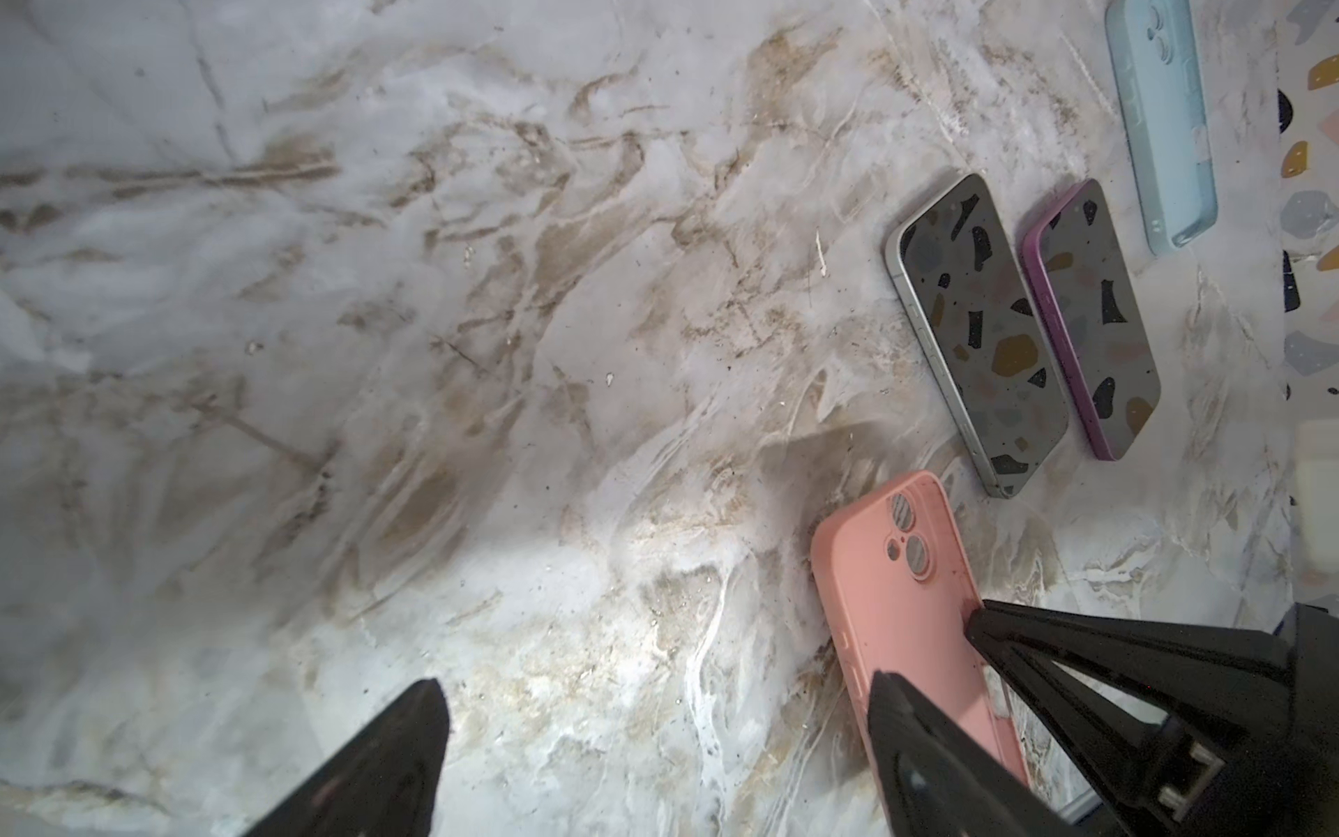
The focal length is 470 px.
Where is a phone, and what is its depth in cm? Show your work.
Position in the image: (946, 257)
Edge pixels: (928, 205), (1033, 473)
Apparent size = sqrt((1033 - 928)^2 + (473 - 205)^2) = 288 px
True size ≈ 14.4 cm
Depth = focal length * true size / apparent size = 470 * 14.4 / 288 = 23.5 cm
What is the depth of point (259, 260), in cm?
13.2
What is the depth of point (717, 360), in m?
0.19
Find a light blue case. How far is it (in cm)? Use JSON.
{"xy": [1151, 30], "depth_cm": 28.4}
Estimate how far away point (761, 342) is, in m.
0.20
